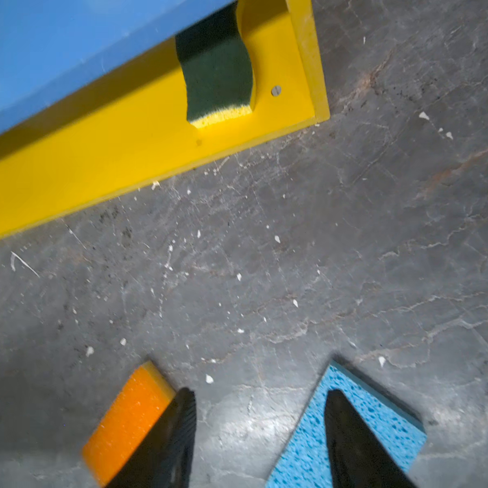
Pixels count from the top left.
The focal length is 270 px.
### Does the TCP fall short of the rectangular orange foam sponge seen at x=145, y=395 after 0.06 meters along its heading?
A: Yes
B: No
A

### The gripper must shift which way to line up with the blue sponge seen at x=303, y=465, left or right?
A: right
B: left
A

### so is the rectangular orange foam sponge seen at x=145, y=395 left of the tool tip or what
A: Yes
B: No
A

### what depth is the blue sponge seen at x=303, y=465 at
A: 0.214 meters
B: 0.127 meters
C: 0.361 meters
D: 0.609 meters
A

